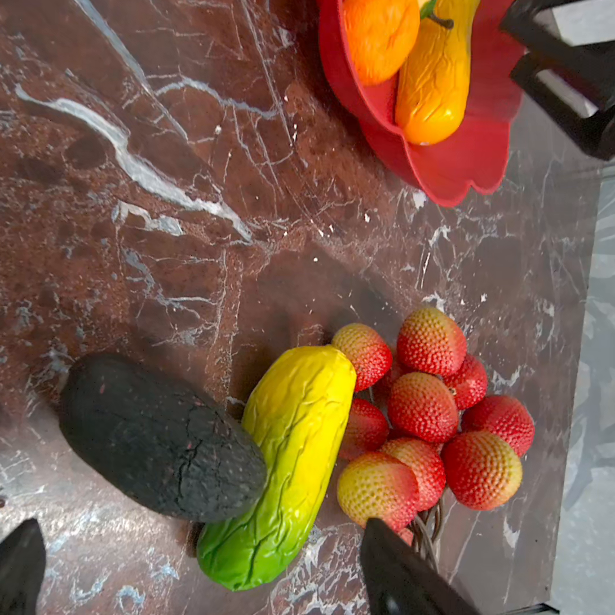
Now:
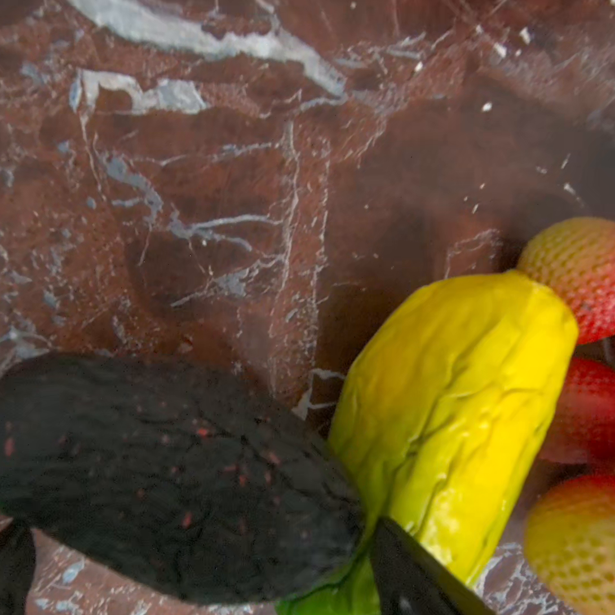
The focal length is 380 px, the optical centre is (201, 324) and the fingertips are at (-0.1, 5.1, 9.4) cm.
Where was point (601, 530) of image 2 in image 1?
[368, 471]
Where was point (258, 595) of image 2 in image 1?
[217, 505]
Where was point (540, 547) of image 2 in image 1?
[345, 486]
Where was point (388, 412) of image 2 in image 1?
[274, 415]
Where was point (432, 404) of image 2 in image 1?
[296, 408]
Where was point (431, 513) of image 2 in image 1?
[296, 467]
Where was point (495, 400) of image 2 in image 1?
[323, 406]
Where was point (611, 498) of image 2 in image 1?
[372, 457]
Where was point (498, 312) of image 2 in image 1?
[324, 362]
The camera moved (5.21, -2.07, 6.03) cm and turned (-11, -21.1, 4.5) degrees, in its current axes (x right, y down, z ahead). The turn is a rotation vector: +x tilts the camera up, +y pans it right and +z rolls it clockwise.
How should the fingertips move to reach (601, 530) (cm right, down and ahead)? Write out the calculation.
In image 1: (368, 471)
Lens distortion: small
Without the rotation = (368, 471) rotated by (11, 21.1, -4.5) degrees = (572, 398)
Parallax in y = 398 − 530 = -132 px
Pixels from centre = 398 − 324 = 74 px
Depth = (focal length × move down − pixels from centre × move ahead) ÷ parallax = (380 × (-2.07) − 74 × 6.03) ÷ (-132) = (-786.6 − 446.22) ÷ (-132) = -1232.82 ÷ (-132) = 9.3 cm
Right of the camera ≈ 9.8 cm
Down from the camera ≈ 4.7 cm
From the fingertips = (right, down, depth) − fingertips = (9.8, 4.7, 9.3) − (-0.1, 5.1, 9.4) = (9.9, -0.4, -0.1) cm
Between the fingers? no
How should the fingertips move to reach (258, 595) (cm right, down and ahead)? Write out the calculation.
In image 1: (217, 505)
Lens distortion: small
Without the rotation = (217, 505) rotated by (11, 21.1, -4.5) degrees = (372, 426)
Parallax in y = 426 − 595 = -169 px
Pixels from centre = 426 − 324 = 102 px
Depth = (focal length × move down − pixels from centre × move ahead) ÷ parallax = (380 × (-2.07) − 102 × 6.03) ÷ (-169) = (-786.6 − 615.06) ÷ (-169) = -1401.66 ÷ (-169) = 8.3 cm
Right of the camera ≈ 1.2 cm
Down from the camera ≈ 5.5 cm
From the fingertips = (right, down, depth) − fingertips = (1.2, 5.5, 8.3) − (-0.1, 5.1, 9.4) = (1.3, 0.4, -1.1) cm
Between the fingers? yes
